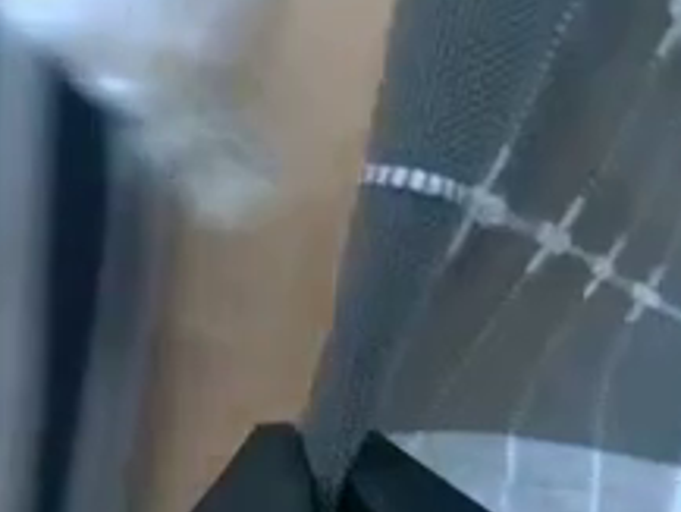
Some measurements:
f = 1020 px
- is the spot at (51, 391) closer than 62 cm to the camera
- Yep.
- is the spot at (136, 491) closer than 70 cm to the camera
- Yep.
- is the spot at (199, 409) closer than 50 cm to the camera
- Yep.
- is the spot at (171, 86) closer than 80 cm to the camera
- Yep.
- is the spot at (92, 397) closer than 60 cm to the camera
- Yep.
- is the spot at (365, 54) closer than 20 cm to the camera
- Nope.
